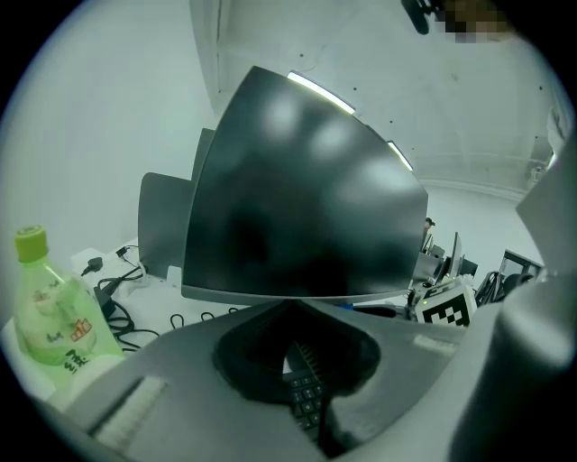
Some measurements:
the depth at the surface at x=279, y=228 (meters)? Return JSON. -> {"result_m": 0.166}
Q: distance between the surface at x=345, y=112 and the surface at x=317, y=237 (meters)? Return JSON. -> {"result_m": 0.214}
Find which of the surface at x=317, y=237 and the surface at x=268, y=207 lies farther from the camera. Return JSON. -> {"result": "surface at x=317, y=237"}
How far is the surface at x=291, y=260 from the surface at x=391, y=223 (meters)? Return JSON. -> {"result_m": 0.230}
How far back is the surface at x=391, y=223 relative to the surface at x=340, y=208, as seen by the camera (meters)? Return JSON. -> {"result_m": 0.054}
